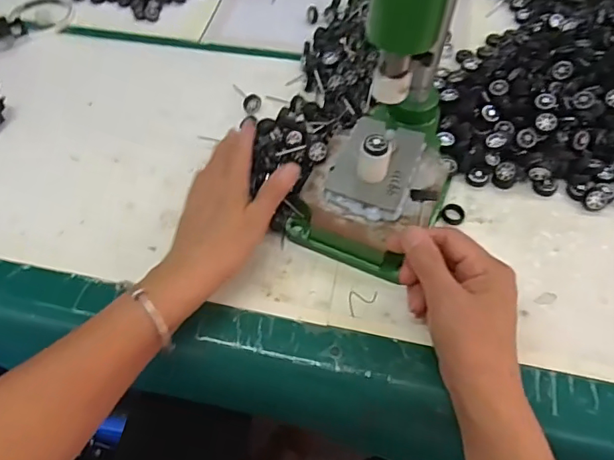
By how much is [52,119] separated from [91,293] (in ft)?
0.748

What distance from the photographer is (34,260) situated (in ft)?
1.405

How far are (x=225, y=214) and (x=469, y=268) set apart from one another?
181 mm

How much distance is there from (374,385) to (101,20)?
0.595 metres

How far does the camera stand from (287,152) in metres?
0.468

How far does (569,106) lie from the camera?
48.5 centimetres

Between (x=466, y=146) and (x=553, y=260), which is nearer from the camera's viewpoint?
(x=553, y=260)

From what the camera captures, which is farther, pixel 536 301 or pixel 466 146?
pixel 466 146

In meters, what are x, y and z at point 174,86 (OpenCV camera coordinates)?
(-0.152, -0.164, 0.559)

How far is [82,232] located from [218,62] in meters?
0.258

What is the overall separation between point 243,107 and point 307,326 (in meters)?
0.250

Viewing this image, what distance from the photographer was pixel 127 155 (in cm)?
49.5

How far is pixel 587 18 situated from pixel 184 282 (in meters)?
0.517

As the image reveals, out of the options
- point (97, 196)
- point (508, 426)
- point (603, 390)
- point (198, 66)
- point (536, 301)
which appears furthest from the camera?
point (198, 66)

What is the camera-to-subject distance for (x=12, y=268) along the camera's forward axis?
1.393 ft

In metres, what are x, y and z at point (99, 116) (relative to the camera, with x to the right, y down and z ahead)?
(-0.226, -0.123, 0.526)

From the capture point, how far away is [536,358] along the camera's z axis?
0.393m

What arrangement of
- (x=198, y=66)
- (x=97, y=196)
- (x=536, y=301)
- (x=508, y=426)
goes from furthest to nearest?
(x=198, y=66)
(x=97, y=196)
(x=536, y=301)
(x=508, y=426)

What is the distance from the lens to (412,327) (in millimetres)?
409

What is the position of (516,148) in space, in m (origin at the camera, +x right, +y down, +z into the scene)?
(0.191, -0.075, 0.478)

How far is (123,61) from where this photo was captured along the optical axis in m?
0.584

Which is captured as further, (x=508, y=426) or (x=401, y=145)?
(x=401, y=145)

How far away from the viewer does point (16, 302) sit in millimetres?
414
